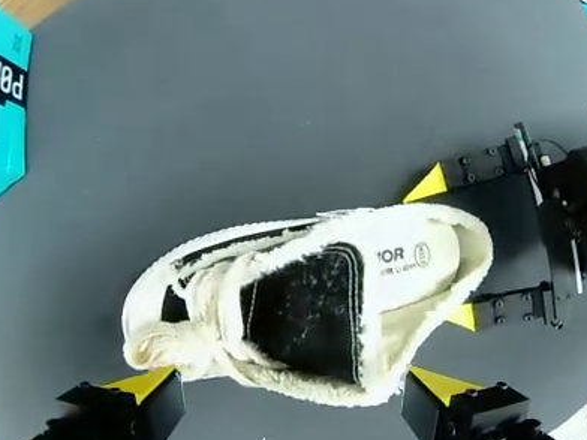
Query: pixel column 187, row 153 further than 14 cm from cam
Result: yes
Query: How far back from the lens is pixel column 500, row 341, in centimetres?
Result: The depth is 22.3 cm.
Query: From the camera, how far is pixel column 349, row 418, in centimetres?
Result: Roughly 22.3 cm from the viewpoint.
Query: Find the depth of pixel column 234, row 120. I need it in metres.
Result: It's 0.243 m away.
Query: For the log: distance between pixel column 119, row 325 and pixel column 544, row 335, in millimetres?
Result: Somewhere around 400 mm.
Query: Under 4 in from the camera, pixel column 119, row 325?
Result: no
